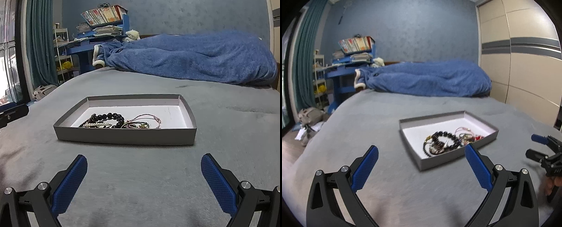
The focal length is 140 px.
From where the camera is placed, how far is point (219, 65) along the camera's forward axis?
0.774 m

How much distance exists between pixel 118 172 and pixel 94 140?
9.1 centimetres

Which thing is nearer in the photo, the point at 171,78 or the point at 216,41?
the point at 171,78

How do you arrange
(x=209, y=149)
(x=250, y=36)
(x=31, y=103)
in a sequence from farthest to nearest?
(x=31, y=103), (x=250, y=36), (x=209, y=149)

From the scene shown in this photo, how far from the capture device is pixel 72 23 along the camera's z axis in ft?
5.892

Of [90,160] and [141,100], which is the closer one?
[90,160]

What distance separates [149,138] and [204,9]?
179.0 centimetres

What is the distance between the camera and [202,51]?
876 mm

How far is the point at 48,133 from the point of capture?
30.1 centimetres

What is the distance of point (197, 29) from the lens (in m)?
1.378

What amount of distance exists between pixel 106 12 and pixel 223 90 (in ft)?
5.463

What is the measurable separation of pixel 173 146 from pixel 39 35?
7.220 ft

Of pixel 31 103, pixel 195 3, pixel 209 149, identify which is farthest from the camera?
pixel 31 103

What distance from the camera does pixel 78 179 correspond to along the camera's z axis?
8.9cm

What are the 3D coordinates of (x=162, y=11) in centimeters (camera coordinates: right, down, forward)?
(27.3, -126.3, 140.6)

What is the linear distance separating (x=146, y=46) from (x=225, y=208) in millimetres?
1298

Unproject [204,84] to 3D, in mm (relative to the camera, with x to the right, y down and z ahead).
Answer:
(324, -149, 662)

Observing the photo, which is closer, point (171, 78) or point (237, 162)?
point (237, 162)

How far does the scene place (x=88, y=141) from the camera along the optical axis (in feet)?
0.871

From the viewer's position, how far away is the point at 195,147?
240mm

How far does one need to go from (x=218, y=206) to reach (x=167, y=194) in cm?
6.9

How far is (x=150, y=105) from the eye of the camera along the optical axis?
0.416 metres

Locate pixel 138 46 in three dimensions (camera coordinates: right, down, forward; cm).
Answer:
(-1.1, -62.4, 120.9)
